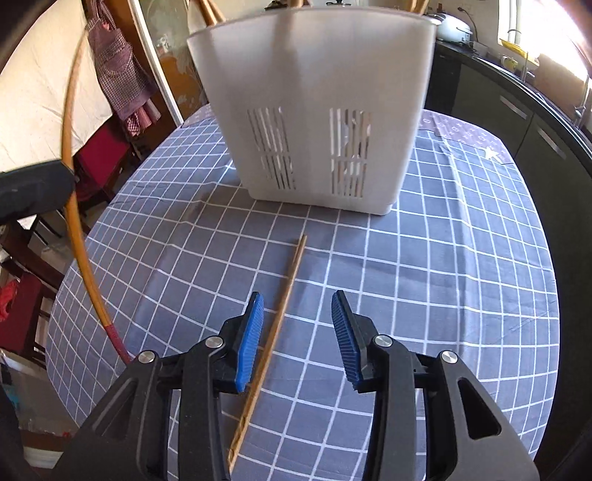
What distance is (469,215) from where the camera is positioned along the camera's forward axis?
0.171 meters

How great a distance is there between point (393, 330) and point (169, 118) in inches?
52.25

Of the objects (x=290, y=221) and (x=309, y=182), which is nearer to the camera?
(x=309, y=182)

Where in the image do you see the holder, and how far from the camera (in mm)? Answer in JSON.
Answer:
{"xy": [319, 122], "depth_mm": 122}

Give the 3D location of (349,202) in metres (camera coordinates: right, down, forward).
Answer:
(0.044, -0.034, 0.179)

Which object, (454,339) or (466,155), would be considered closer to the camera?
(454,339)

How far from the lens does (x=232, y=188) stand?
225mm

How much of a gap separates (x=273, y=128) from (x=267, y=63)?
4.6 cm

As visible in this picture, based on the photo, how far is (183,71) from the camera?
956mm

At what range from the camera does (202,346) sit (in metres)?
0.072

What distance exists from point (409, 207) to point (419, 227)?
2.3cm

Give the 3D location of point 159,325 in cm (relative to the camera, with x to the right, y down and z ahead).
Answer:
(-11.0, 6.6, 15.5)

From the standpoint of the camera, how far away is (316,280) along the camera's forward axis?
0.161 m

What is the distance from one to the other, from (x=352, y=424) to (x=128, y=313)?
0.666ft

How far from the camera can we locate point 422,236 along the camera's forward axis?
6.56 inches

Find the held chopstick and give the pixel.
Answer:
(74,227)

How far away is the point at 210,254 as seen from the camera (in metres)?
0.184

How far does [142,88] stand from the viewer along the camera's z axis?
2.455ft

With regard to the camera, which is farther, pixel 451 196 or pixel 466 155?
pixel 466 155
